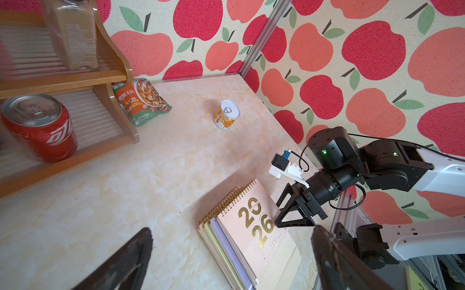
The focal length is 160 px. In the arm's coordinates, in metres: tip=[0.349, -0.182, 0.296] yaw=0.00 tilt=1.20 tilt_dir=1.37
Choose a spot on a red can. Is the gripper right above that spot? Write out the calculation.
Red can: at (36, 120)
Spot straight below the gripper: (155, 267)
Error right in the image ~ -0.210 m
Error up in the image ~ 0.140 m
Image right, in the arm's axes = (cos(yaw), sin(yaw)) = (cos(0.00), sin(0.00)) = (1.000, 0.000)
Image up, in the arm's axes = (-sin(yaw), cos(yaw)) = (0.000, 1.000)
Move = error right * image right + error up * image up = -0.210 * (1.000, 0.000) + 0.140 * (0.000, 1.000) = (-0.210, 0.140) m
New position = tip + move = (0.349, -0.182) + (-0.210, 0.140) = (0.139, -0.042) m
Length of the move = sqrt((-0.210)**2 + 0.140**2) = 0.252 m
Lined up (within 0.02 m)? 0.252 >= 0.02, so no
